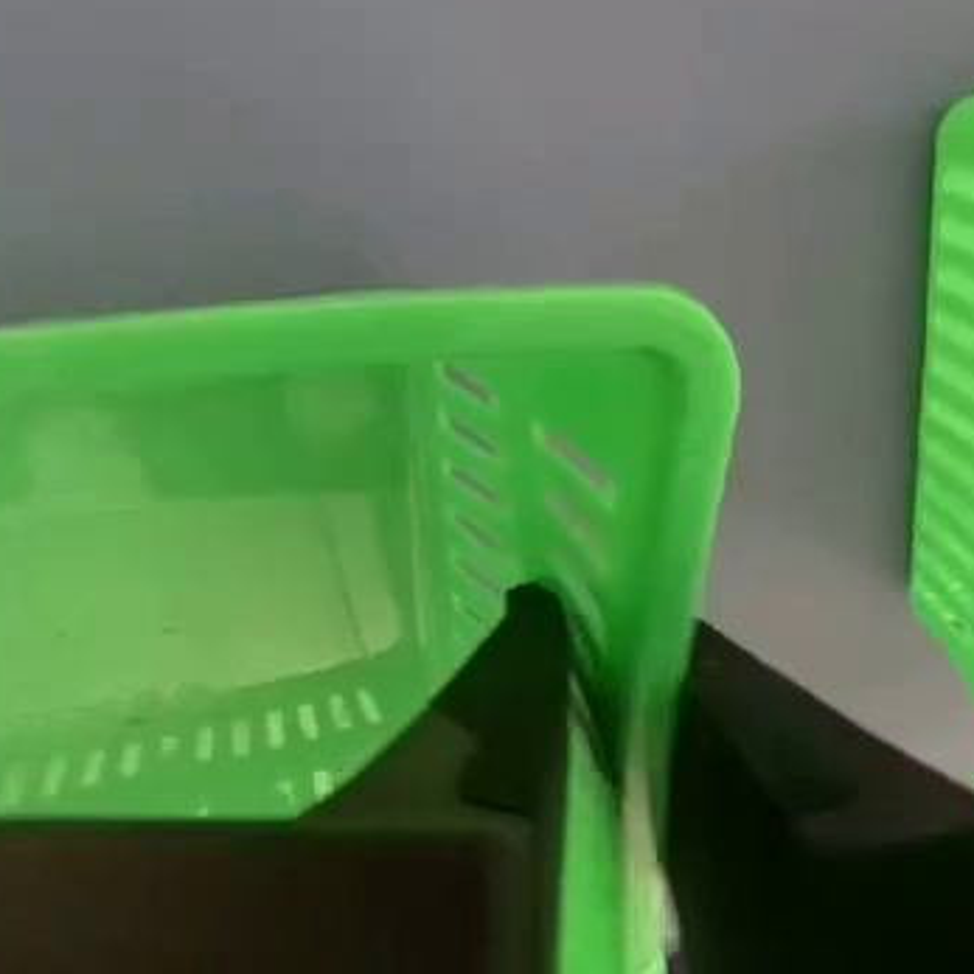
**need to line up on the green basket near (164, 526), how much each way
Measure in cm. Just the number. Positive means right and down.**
(-5.6, -0.8)

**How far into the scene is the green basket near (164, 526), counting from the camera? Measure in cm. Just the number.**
12.1

